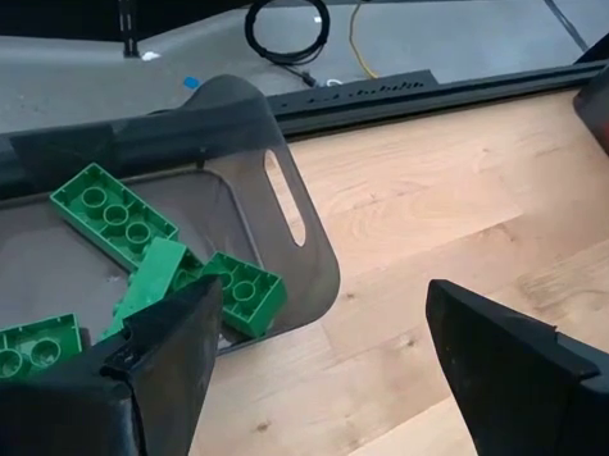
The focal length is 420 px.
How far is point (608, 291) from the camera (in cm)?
35.0
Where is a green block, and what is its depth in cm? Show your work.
Pixel: (98, 204)
Endpoints: (93, 241), (133, 192)
Apparent span = √((133 − 93)² + (241 − 192)²) = 63 px
Physical span ≈ 3.5 cm
Distance from the camera = focal length × physical span ÷ apparent span = 420 × 3.5 ÷ 63 = 23.3 cm
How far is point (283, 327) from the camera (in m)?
0.229
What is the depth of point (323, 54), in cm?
155.6
